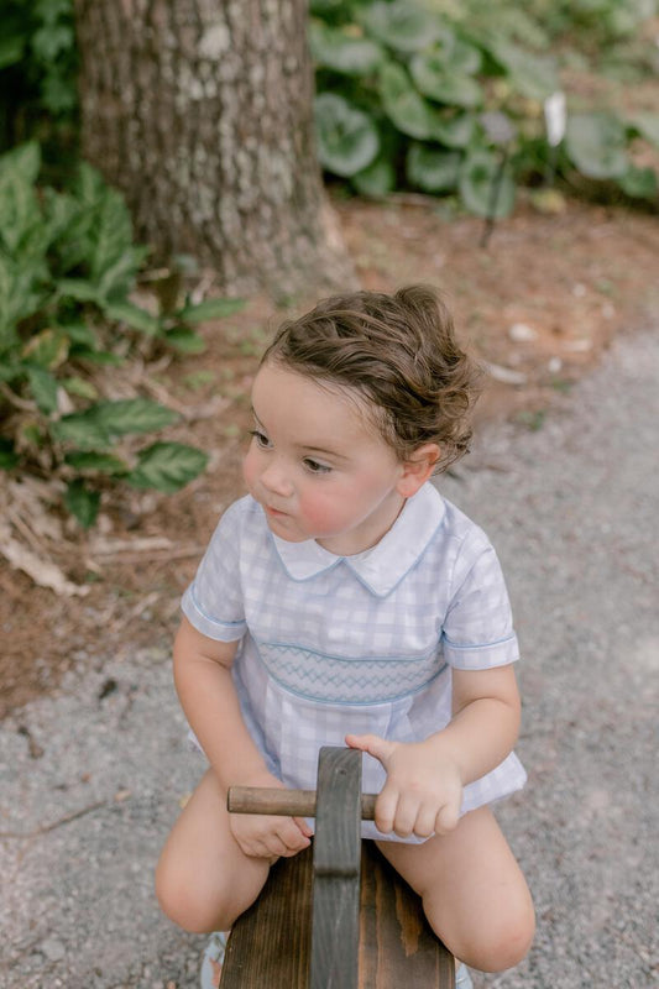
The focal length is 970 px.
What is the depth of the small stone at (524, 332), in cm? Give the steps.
Opposite edges: (509, 333), (537, 333)
Physical span ≈ 11.4 cm
Apparent span = 537 − 509 = 28 px
Depth = focal length × physical span ÷ apparent span = 970 × 11.4 ÷ 28 = 394.9 cm
